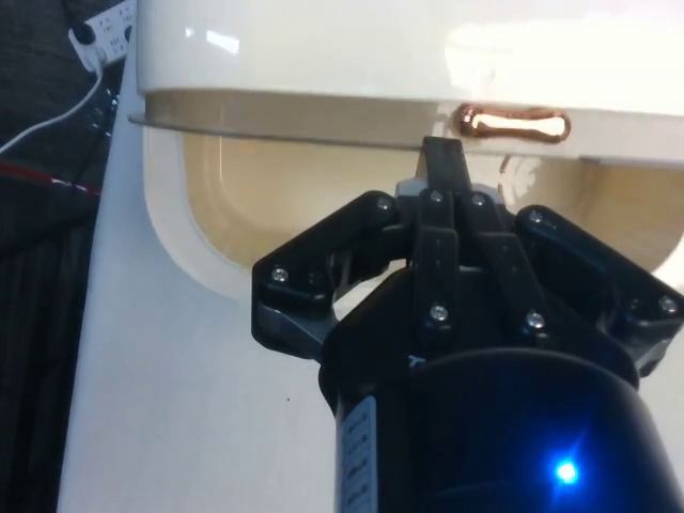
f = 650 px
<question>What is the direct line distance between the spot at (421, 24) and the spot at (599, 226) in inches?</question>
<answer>12.5 inches</answer>
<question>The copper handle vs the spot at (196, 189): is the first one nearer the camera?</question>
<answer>yes</answer>
